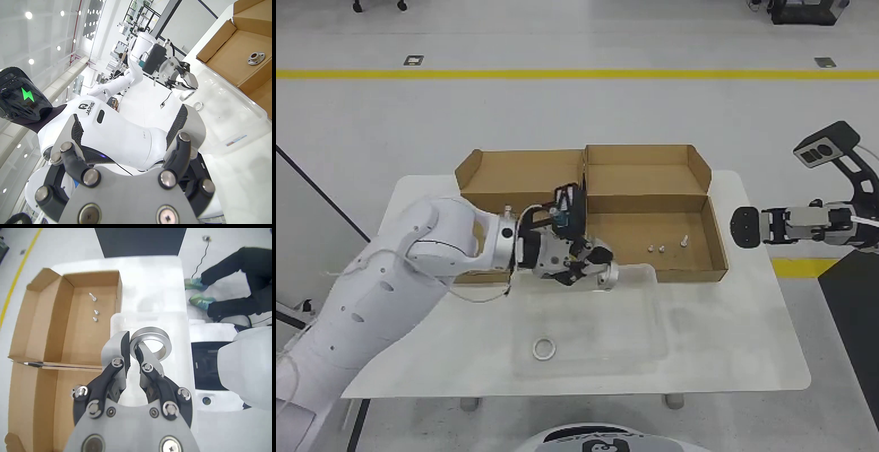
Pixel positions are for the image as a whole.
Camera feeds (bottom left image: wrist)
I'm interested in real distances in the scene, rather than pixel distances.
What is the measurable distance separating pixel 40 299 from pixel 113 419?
0.593 meters

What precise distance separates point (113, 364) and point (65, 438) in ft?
1.396

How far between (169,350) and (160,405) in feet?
0.252

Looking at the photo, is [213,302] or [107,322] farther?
[213,302]

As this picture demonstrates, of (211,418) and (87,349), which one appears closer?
(87,349)

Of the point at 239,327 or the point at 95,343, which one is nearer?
the point at 95,343

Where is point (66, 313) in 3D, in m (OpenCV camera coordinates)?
(-0.252, -0.106, 0.378)

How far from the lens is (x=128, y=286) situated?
0.392 m

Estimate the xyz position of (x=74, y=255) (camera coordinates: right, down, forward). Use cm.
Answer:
(-82.7, -122.2, 135.4)

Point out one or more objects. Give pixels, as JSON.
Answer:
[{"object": "silver metal ring", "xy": [149, 343]}, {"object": "clear plastic tray", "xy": [178, 321]}]

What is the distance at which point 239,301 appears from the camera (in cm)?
67.3

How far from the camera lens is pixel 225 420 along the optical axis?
0.800m

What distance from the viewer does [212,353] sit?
2.197 ft

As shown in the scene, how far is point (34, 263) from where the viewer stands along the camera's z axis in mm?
1401

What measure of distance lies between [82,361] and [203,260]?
1730 millimetres

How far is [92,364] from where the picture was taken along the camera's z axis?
13.55 inches

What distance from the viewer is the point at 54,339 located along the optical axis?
0.336 m

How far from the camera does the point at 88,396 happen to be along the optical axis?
0.233 feet
